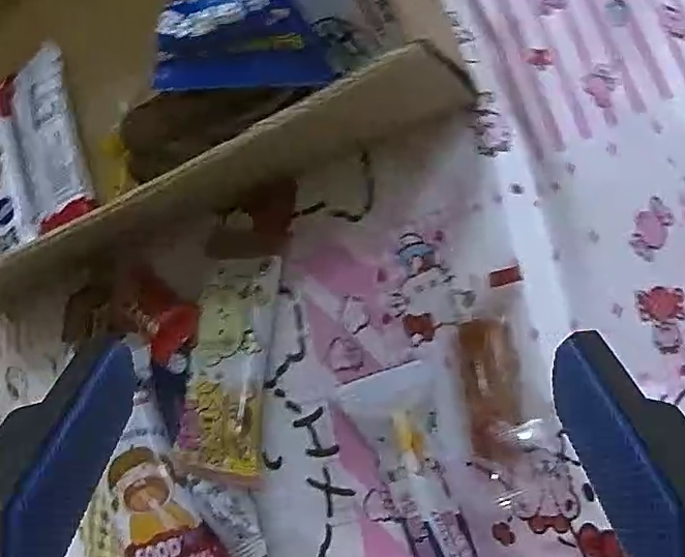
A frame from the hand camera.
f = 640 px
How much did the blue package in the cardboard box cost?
The photo doesn't show a price, so I can't tell what it cost.
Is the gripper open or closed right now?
It's open.
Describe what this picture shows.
Two dark blue gripper jaws are over several small wrapped packets on a white and pink cartoon-print cloth, next to a cardboard box holding more packages.
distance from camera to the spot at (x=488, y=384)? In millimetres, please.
197 mm, roughly.
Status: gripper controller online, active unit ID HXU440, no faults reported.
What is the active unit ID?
HXU440
